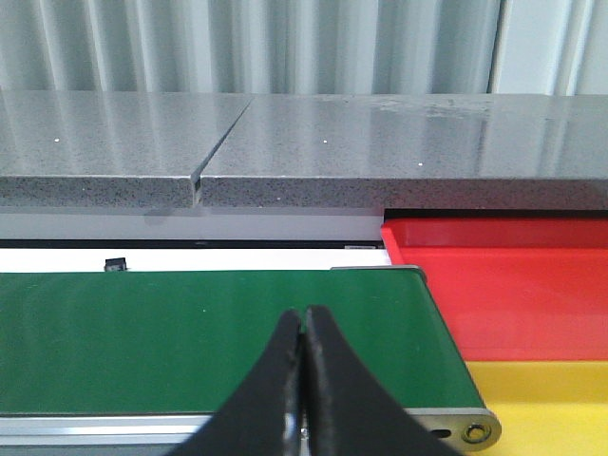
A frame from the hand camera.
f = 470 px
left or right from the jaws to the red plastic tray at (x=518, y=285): right
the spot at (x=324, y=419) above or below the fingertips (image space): below
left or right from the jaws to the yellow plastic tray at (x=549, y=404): right
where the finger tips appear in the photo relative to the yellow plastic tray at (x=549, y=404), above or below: above
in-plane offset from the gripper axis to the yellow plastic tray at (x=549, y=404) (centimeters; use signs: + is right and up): 17, -17
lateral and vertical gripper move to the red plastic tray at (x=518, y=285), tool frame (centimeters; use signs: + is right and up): 22, -17
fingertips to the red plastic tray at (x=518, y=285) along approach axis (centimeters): 34
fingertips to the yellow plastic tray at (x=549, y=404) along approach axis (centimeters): 17
